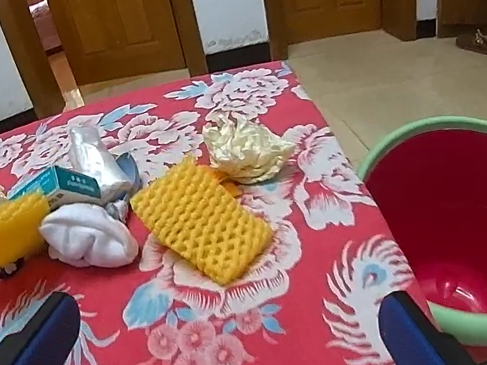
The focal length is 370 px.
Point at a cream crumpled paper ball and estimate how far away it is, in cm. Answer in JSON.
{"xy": [247, 147], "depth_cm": 27.4}
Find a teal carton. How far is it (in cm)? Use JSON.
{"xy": [61, 188], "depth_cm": 22.2}
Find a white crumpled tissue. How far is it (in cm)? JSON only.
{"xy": [90, 239], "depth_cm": 22.0}
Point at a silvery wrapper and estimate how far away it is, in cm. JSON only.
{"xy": [93, 156], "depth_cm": 28.5}
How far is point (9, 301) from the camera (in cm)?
23.5
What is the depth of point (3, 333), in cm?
21.2
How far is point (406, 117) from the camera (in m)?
1.30
